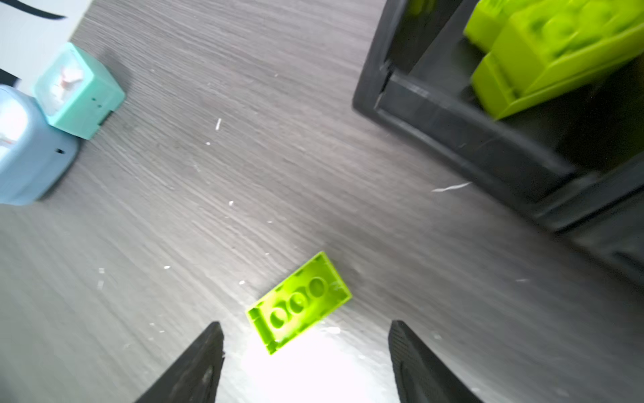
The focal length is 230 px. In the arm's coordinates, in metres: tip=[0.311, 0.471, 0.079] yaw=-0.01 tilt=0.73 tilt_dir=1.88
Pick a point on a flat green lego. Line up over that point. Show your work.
Flat green lego: at (299, 301)
Where the gripper would land: (326, 308)
Error right in the image ≈ -0.018 m
Error up in the image ≈ 0.002 m
Image right, in the arm's axes = (cos(yaw), sin(yaw)) = (cos(-0.01), sin(-0.01)) = (1.000, -0.010)
Image up, in the arm's axes = (-sin(yaw), cos(yaw)) = (0.010, 1.000)
Move = error right · image right + error up · image up = -0.018 · (1.000, -0.010) + 0.002 · (0.010, 1.000) = (-0.018, 0.002) m
New position = tip + move = (0.311, 0.471) + (-0.018, 0.002) = (0.293, 0.473) m
Length of the move = √((-0.018)² + 0.002²) = 0.018 m
Already lined up (within 0.02 m)? 0.018 < 0.02, so yes
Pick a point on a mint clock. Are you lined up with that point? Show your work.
Mint clock: at (78, 89)
Where the gripper would land: (326, 308)
Error right in the image ≈ -0.215 m
Error up in the image ≈ 0.168 m
Image right, in the arm's axes = (cos(yaw), sin(yaw)) = (cos(-0.01), sin(-0.01)) = (1.000, -0.010)
Image up, in the arm's axes = (-sin(yaw), cos(yaw)) = (0.010, 1.000)
Move = error right · image right + error up · image up = -0.215 · (1.000, -0.010) + 0.168 · (0.010, 1.000) = (-0.213, 0.170) m
New position = tip + move = (0.311, 0.471) + (-0.213, 0.170) = (0.098, 0.641) m
Length of the move = √((-0.213)² + 0.170²) = 0.273 m
Lined up (within 0.02 m)? 0.273 ≥ 0.02, so no
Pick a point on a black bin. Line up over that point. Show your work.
Black bin: at (453, 139)
Where the gripper would land: (326, 308)
Error right in the image ≈ 0.073 m
Error up in the image ≈ 0.084 m
Image right, in the arm's axes = (cos(yaw), sin(yaw)) = (cos(-0.01), sin(-0.01)) = (1.000, -0.010)
Image up, in the arm's axes = (-sin(yaw), cos(yaw)) = (0.010, 1.000)
Move = error right · image right + error up · image up = 0.073 · (1.000, -0.010) + 0.084 · (0.010, 1.000) = (0.074, 0.083) m
New position = tip + move = (0.311, 0.471) + (0.074, 0.083) = (0.385, 0.554) m
Length of the move = √(0.074² + 0.083²) = 0.111 m
Already lined up (within 0.02 m)? 0.111 ≥ 0.02, so no
